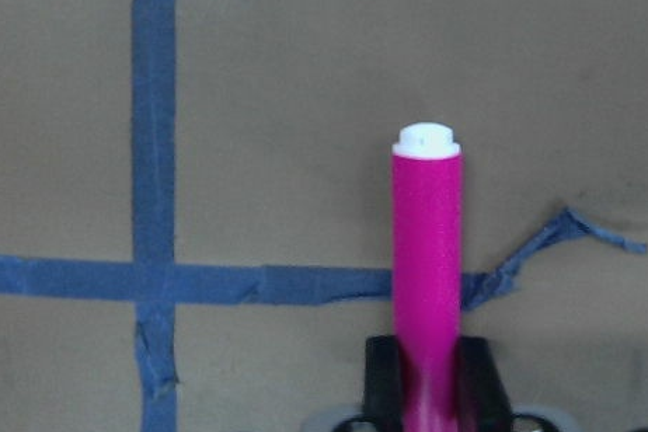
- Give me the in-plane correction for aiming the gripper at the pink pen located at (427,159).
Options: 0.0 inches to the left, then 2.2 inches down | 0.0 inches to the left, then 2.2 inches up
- 0.0 inches to the left, then 2.2 inches up
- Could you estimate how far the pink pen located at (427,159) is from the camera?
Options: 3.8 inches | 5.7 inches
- 5.7 inches
